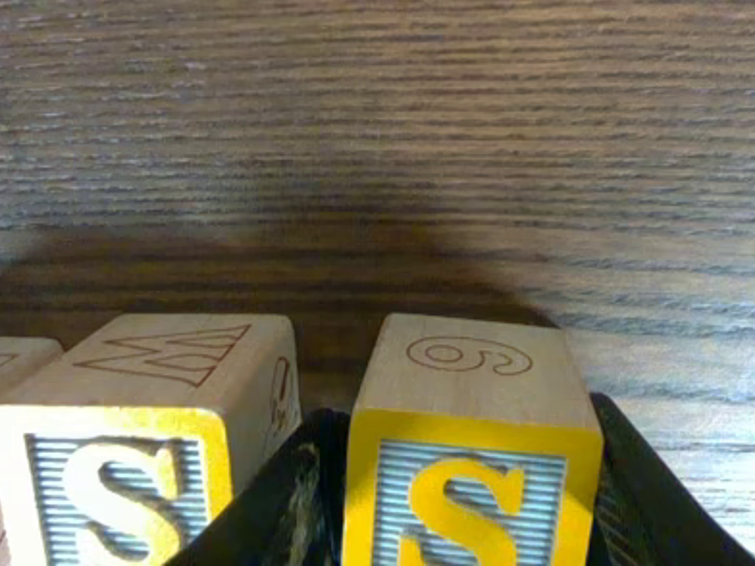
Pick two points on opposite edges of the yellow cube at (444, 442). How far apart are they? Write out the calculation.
Physical size ≈ 3.0 cm
Edge pixels: (349, 439), (601, 449)
Size in the image = √((601 - 349)² + (449 - 439)²) = 252 px
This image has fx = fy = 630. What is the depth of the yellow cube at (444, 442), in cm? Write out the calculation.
Distance = focal length · physical size / size in the image = 630 · 3.0 / 252 = 7.5 cm
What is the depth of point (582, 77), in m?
0.10
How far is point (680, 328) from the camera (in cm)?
10.2
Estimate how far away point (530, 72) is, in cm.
9.5
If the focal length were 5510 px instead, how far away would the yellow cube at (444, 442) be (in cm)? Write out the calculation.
Distance = focal length · physical size / size in the image = 5510 · 3.0 / 252 = 65.6 cm
